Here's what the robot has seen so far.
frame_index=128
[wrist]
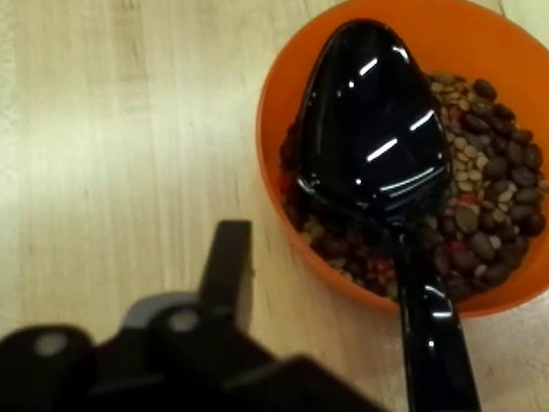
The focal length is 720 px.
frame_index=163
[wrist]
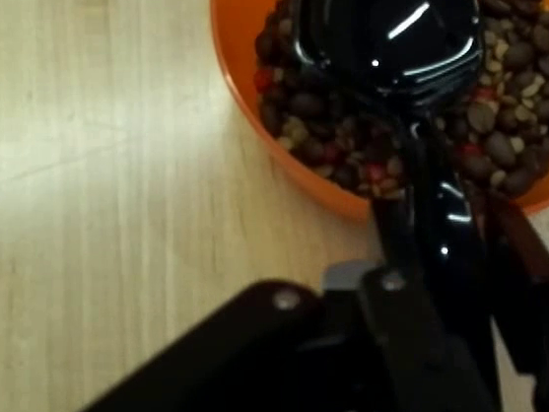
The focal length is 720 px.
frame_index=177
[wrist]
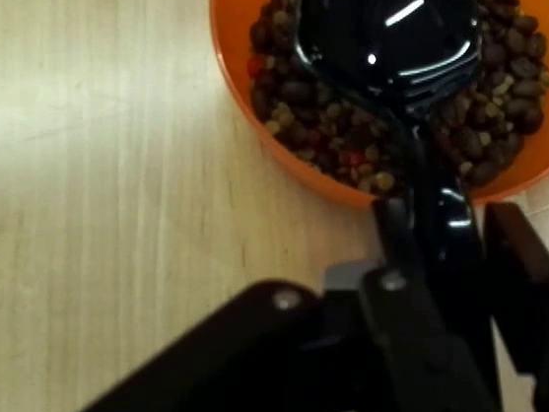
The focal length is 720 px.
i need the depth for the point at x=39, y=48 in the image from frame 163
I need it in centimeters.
About 23.4 cm from the camera.
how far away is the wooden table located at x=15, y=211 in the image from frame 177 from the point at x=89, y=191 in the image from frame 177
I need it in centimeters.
Looks like 2.3 cm.
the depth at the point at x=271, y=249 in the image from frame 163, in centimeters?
Estimated at 21.4 cm.
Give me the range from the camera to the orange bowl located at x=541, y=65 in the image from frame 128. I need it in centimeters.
It's 25.5 cm away.
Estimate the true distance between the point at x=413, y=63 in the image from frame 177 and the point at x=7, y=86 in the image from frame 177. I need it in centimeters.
My estimate is 14.3 cm.
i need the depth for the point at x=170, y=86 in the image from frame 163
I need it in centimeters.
23.1 cm.
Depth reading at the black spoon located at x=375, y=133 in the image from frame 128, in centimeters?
Its depth is about 23.6 cm.
